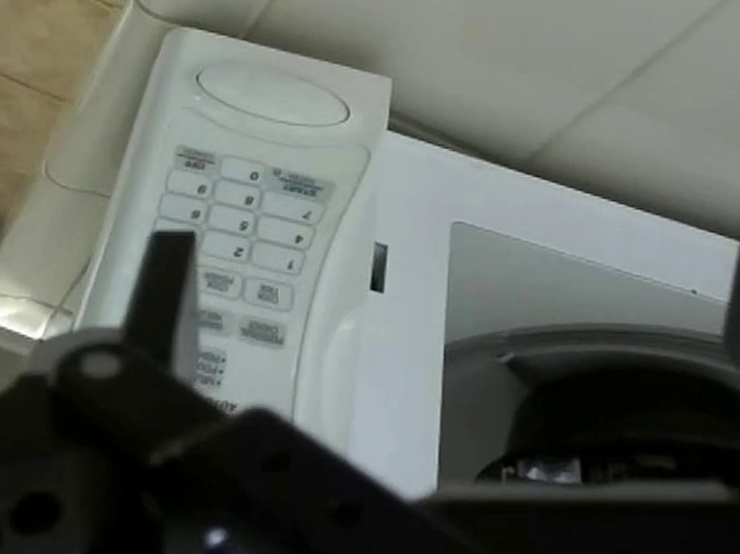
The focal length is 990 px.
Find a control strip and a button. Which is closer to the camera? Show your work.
Control strip: at (240, 237), depth ≈ 36.9 cm
Button: at (271, 93), depth ≈ 41.0 cm
Compare the depths: 36.9 < 41.0
Closer to the camera: control strip
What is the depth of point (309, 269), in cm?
36.7
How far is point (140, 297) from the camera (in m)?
0.134
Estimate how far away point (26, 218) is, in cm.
60.4
